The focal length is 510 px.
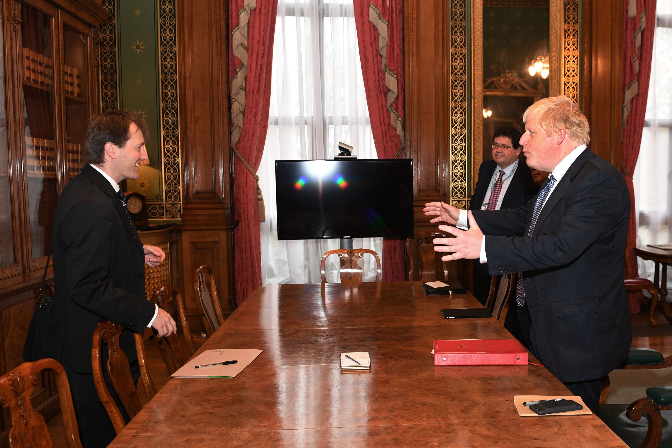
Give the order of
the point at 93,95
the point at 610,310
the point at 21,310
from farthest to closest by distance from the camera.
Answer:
the point at 93,95, the point at 21,310, the point at 610,310

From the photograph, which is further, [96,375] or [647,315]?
[647,315]

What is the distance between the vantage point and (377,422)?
1.31m

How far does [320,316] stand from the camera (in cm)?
243

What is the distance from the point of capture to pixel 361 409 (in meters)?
1.40

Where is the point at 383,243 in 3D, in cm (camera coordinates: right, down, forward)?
(47, 19, 505)

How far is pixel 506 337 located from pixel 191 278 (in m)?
3.50

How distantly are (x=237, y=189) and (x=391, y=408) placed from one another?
3.88m

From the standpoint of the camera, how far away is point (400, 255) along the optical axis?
510 cm

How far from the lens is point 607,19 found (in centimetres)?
509

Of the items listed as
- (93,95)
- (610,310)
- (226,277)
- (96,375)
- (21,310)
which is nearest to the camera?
(96,375)

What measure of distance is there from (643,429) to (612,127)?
4024mm

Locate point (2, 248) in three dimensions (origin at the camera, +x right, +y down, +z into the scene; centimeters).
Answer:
(-184, 14, 280)

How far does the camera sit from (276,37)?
500cm

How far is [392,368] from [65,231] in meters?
1.29

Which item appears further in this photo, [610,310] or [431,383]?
[610,310]

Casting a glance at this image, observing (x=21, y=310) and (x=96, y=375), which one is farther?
(x=21, y=310)

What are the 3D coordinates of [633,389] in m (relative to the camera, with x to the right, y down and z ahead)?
(2.04, 1.14, 3.49)

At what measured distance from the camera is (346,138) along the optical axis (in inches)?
201

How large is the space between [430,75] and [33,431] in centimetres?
454

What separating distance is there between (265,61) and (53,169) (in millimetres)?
2307

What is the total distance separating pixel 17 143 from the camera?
2.93 meters

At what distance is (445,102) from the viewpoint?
5000 mm
